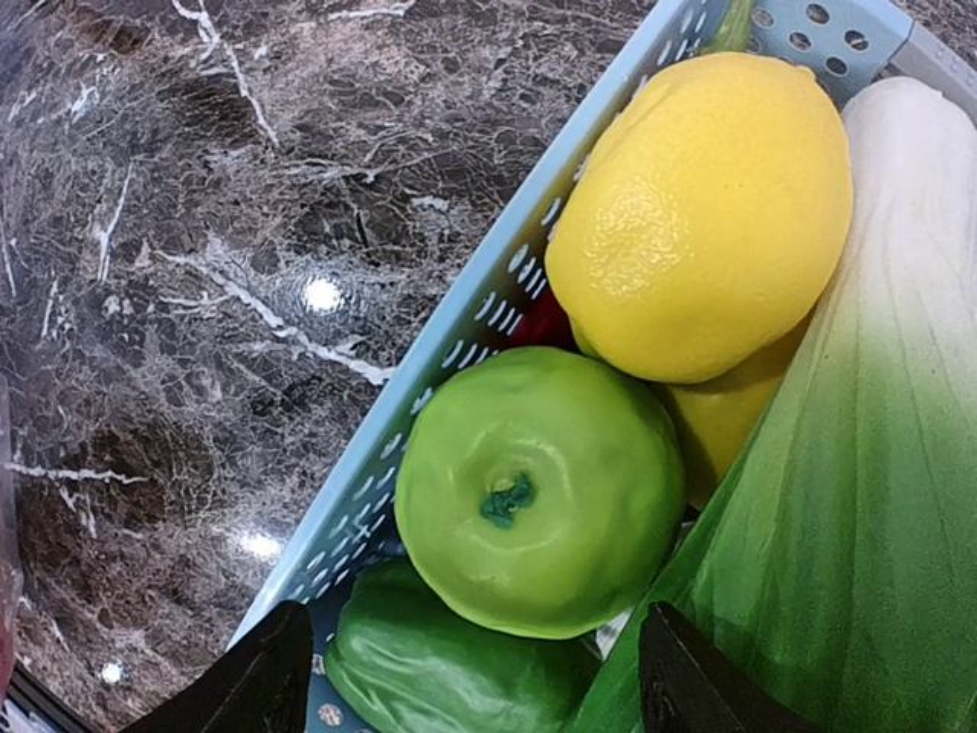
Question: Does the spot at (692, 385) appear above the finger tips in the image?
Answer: Yes.

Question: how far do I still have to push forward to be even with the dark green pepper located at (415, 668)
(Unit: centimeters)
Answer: 2.0 cm.

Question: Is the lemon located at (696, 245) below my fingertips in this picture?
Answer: No.

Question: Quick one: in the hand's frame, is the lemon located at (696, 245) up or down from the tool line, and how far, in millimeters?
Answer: Up by 70 mm.

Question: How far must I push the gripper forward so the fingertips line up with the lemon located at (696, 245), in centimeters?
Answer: 2.6 cm.

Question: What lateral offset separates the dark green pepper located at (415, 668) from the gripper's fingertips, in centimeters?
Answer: Left by 1.7 cm.

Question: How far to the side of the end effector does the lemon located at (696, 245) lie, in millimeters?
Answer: Right by 40 mm.

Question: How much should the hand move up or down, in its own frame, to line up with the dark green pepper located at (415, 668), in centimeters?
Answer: Down by 4.6 cm.

